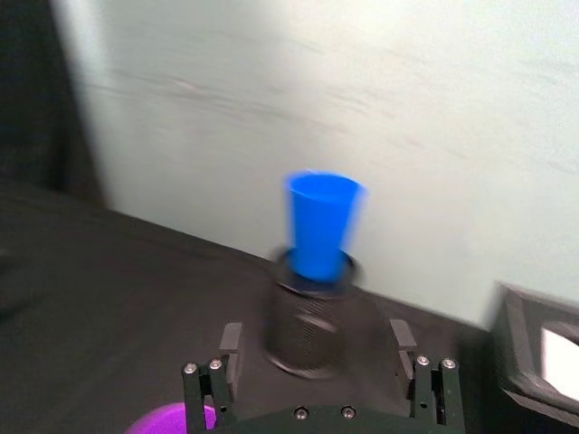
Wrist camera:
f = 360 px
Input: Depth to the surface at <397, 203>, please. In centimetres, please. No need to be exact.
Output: It's 72 cm away.
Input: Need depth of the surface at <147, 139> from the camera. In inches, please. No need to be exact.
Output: It's about 36 in away.
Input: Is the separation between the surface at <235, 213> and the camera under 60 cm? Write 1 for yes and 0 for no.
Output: 0
